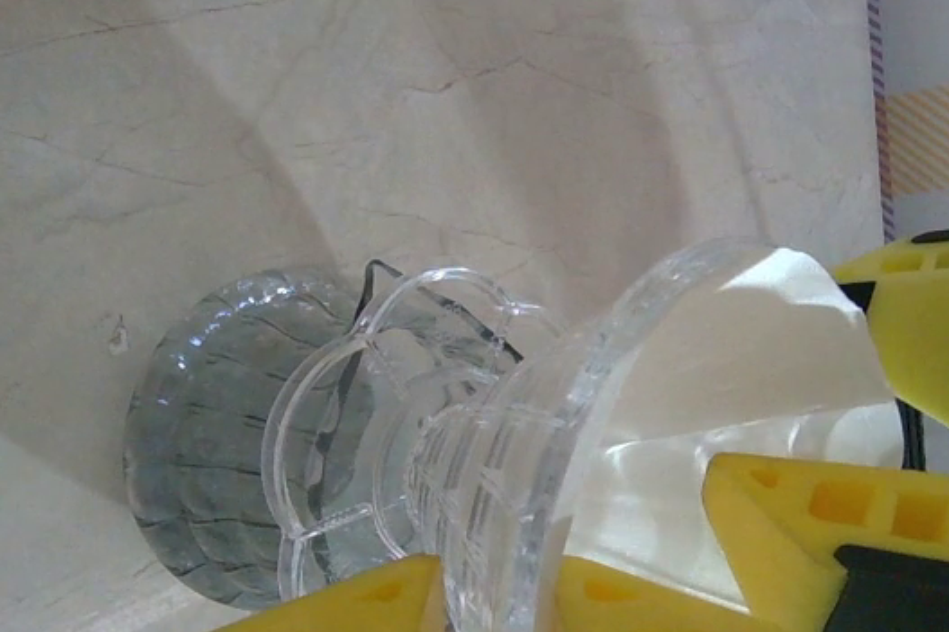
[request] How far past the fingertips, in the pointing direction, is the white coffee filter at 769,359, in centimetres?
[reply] about 5.0cm
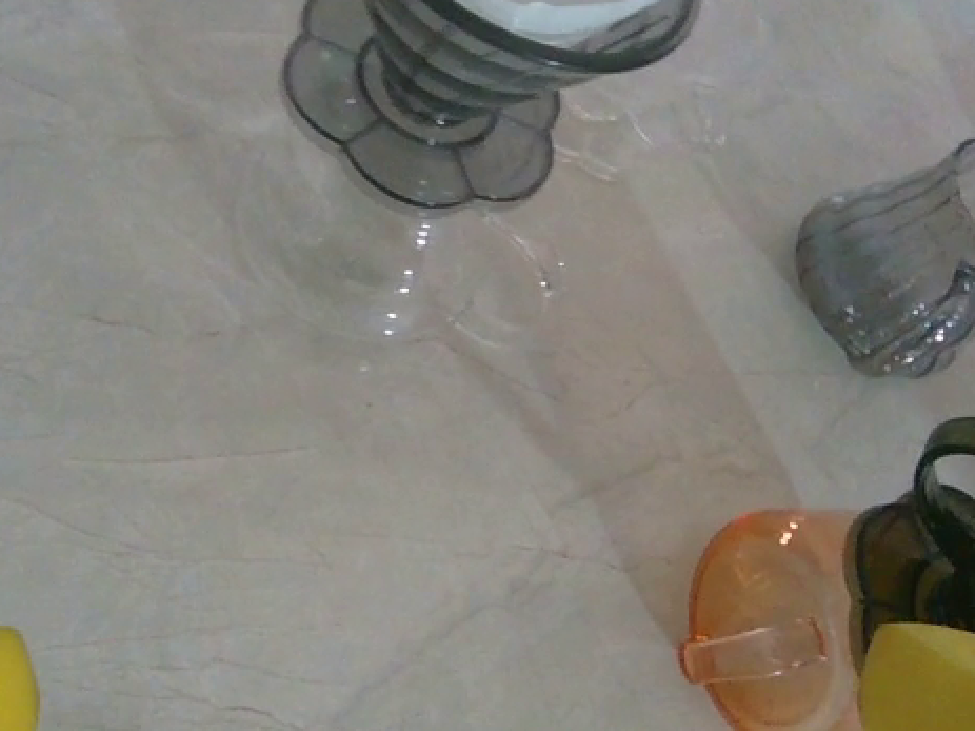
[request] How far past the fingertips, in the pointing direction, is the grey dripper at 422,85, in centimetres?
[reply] about 17.6cm
